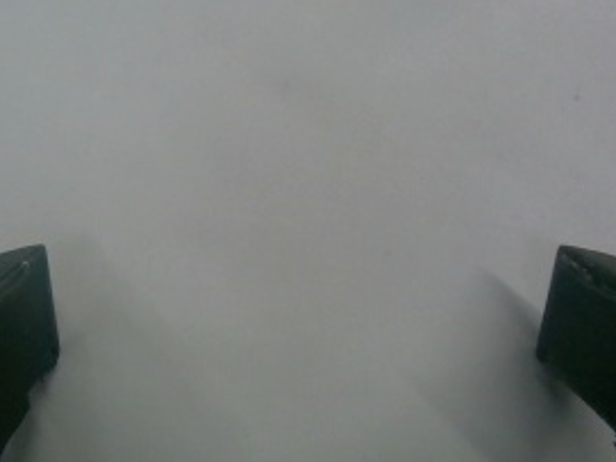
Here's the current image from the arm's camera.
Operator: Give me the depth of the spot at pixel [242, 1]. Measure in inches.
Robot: approx. 5.6 in
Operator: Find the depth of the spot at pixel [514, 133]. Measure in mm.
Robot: approx. 133 mm
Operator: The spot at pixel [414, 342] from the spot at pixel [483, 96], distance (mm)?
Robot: approx. 70 mm
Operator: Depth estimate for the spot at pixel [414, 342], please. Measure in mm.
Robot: approx. 110 mm
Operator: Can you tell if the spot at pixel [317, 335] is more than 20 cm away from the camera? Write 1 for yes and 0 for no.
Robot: 0
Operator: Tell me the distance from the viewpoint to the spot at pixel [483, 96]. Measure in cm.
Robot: approx. 13.7 cm
